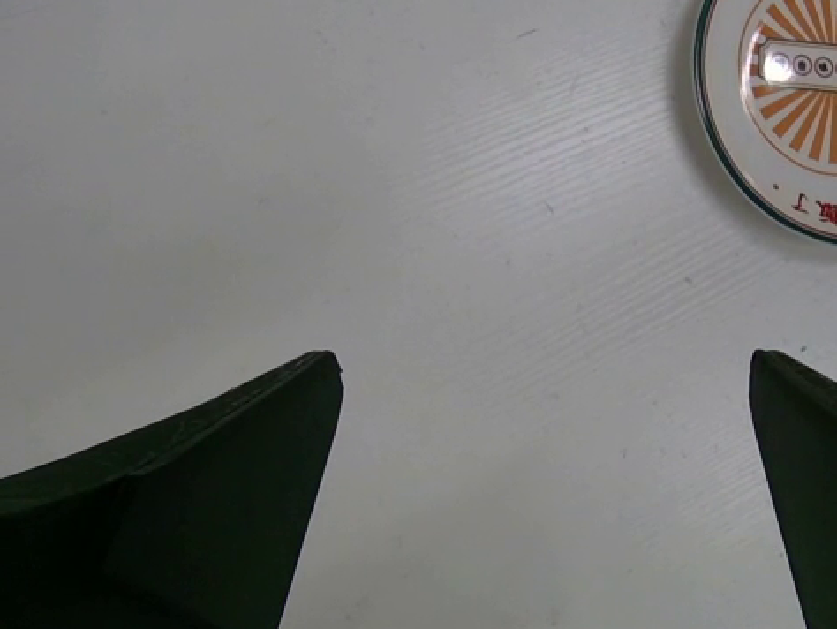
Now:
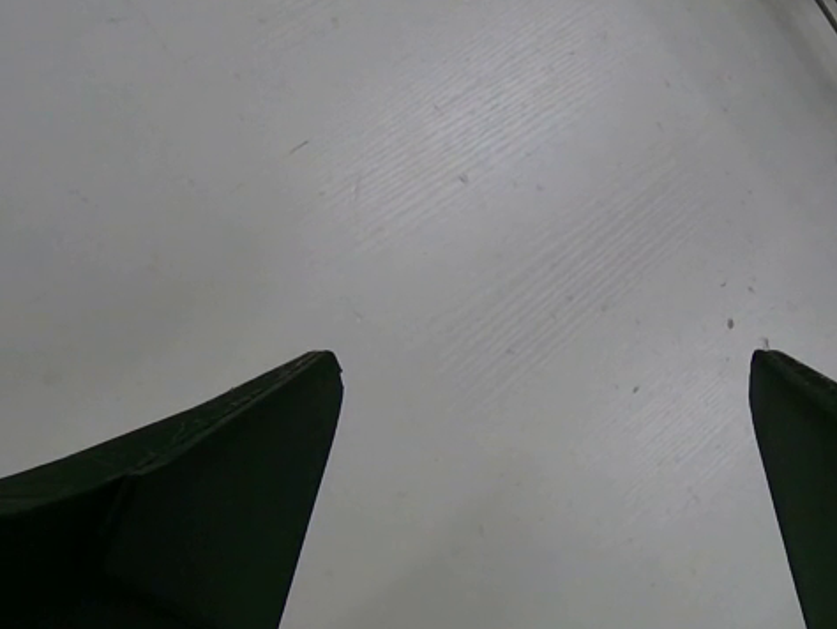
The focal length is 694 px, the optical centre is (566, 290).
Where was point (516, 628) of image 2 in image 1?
[639, 561]
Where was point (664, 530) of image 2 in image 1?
hidden
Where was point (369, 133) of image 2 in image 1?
[594, 36]
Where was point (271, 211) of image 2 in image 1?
[488, 91]
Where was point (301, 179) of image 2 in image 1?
[521, 66]
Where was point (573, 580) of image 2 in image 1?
[704, 528]
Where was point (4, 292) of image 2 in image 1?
[238, 115]
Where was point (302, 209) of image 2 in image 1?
[517, 96]
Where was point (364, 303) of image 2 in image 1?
[557, 199]
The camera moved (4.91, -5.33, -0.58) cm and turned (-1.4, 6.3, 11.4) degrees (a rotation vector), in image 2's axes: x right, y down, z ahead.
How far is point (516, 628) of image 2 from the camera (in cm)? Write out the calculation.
Same point in image 1: (639, 561)
Lens distortion: small
Corrected for the turn = (639, 561) rotated by (1.4, -6.3, -11.4) degrees = (612, 527)
Disparity in y = 527 - 628 = -101 px
Pixels from centre = 527 - 290 = 237 px
Depth = (focal length * move down - pixels from centre * move ahead) / disparity = (694 * (-5.33) - 237 * (-0.58)) / (-101) = (-3699.02 - (-137.46)) / (-101) = -3561.56 / (-101) = 35.3 cm
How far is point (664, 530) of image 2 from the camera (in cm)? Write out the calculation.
Same point in image 1: hidden, so can't triangulate
Estimated depth ≈ 38.1 cm
